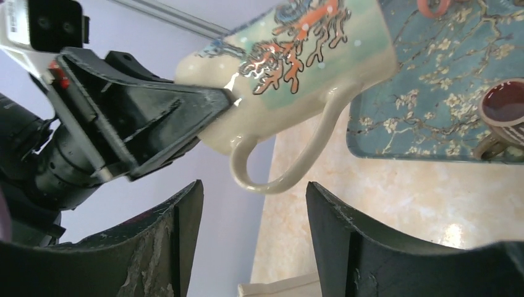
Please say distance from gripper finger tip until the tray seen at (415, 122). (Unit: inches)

13.0 inches

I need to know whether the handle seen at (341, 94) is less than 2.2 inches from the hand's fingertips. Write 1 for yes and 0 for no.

0

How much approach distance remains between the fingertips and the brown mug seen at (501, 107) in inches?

3.6 inches

